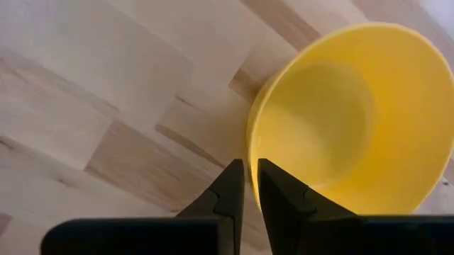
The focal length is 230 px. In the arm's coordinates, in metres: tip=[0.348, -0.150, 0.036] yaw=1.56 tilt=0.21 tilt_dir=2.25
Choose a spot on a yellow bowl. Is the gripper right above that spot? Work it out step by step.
Yellow bowl: pixel (350, 123)
Spot straight below the gripper: (235, 140)
Offset right in the picture ≈ 0.082 m
Offset up in the picture ≈ 0.009 m
Picture right, in the arm's axes = (cos(yaw), sin(yaw)) = (cos(1.56), sin(1.56)) = (0.011, 1.000)
Picture up, in the arm's axes = (-sin(yaw), cos(yaw)) = (-1.000, 0.011)
Move = offset right × picture right + offset up × picture up = 0.082 × (0.011, 1.000) + 0.009 × (-1.000, 0.011) = (-0.008, 0.082) m
Target = tip + move = (0.348, -0.150) + (-0.008, 0.082) = (0.340, -0.068) m
Length of the move = √((-0.008)² + 0.082²) = 0.082 m
Lined up (within 0.02 m)? 0.082 ≥ 0.02, so no
